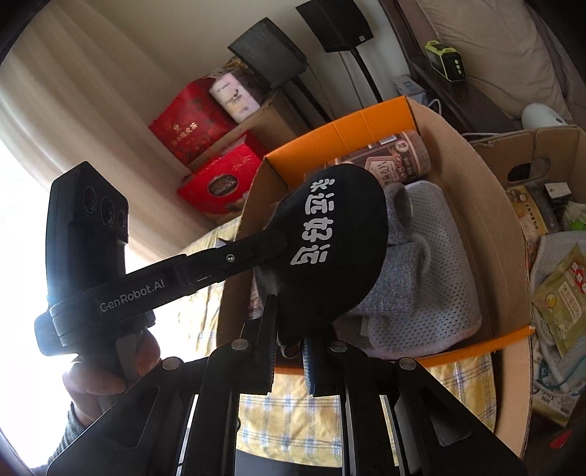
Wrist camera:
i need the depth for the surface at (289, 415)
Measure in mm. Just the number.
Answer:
191
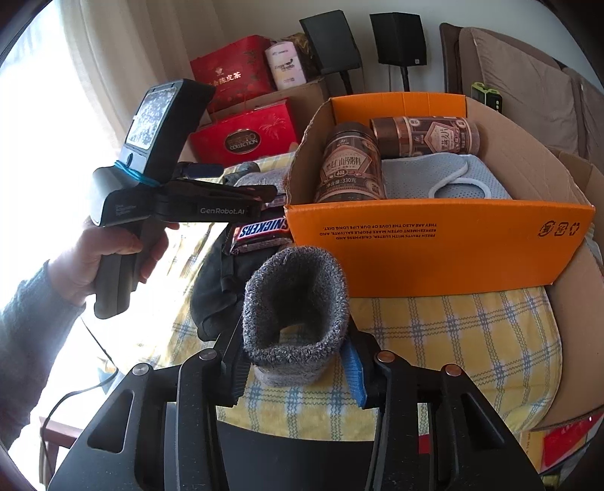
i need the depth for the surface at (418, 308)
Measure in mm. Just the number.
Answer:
157
